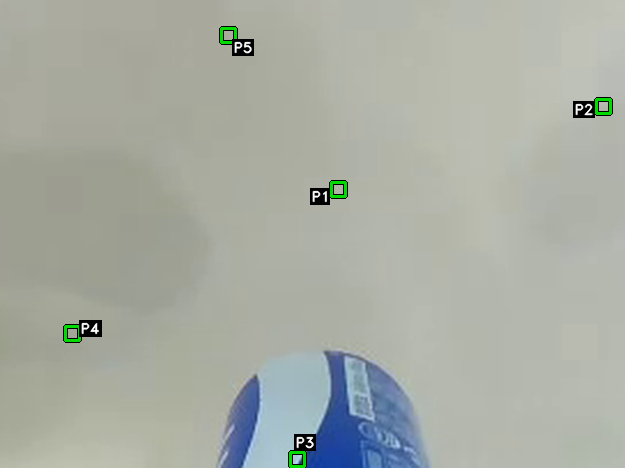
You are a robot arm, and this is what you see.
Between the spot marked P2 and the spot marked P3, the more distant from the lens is the spot marked P2.
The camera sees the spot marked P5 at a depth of 329 millimetres.
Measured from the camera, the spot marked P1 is 347 millimetres away.
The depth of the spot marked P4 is 361 millimetres.
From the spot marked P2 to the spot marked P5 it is 159 millimetres.
